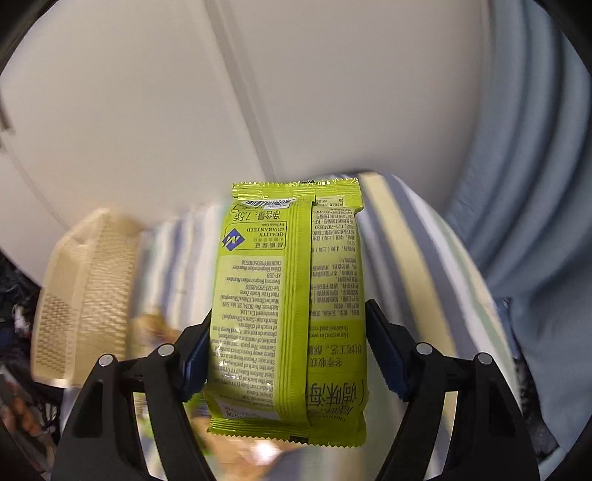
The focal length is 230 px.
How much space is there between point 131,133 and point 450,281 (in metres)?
0.466

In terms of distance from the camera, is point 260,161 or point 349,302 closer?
point 349,302

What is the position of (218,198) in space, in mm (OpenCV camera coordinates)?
(-128, -76, 360)

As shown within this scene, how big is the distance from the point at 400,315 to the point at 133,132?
417 millimetres

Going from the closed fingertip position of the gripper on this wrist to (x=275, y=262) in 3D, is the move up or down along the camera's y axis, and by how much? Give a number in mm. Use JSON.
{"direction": "up", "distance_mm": 29}

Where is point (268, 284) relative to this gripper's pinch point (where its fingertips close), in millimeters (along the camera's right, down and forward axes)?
(-12, -20, -37)

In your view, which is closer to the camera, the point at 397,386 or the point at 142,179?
the point at 397,386

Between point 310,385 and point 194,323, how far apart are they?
249 millimetres

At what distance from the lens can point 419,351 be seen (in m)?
0.068

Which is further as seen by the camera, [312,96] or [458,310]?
[312,96]

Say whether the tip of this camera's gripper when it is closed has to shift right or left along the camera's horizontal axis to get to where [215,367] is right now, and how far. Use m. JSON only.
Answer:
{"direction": "left", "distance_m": 0.034}

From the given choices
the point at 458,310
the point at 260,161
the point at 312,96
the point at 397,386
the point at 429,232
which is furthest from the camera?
the point at 260,161

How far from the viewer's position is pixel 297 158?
330mm

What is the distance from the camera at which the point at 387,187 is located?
34.1 cm

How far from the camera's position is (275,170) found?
0.341 metres

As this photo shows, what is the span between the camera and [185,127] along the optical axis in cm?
25.3

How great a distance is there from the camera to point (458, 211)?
34.2 centimetres

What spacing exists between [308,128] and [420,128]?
0.641 ft

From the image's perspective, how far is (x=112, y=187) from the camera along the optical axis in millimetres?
283

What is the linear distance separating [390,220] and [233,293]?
0.273m

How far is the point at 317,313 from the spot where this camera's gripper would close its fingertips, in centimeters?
4.5

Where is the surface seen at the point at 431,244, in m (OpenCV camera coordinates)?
(0.182, 0.000, 0.268)

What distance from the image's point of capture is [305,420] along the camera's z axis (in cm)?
7.1

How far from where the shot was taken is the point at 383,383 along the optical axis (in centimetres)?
18.6

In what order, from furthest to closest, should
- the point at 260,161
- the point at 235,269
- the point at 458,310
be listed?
1. the point at 260,161
2. the point at 458,310
3. the point at 235,269

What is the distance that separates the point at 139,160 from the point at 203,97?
13.7 cm

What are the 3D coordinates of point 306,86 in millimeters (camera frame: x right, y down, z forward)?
(14, -203, 243)
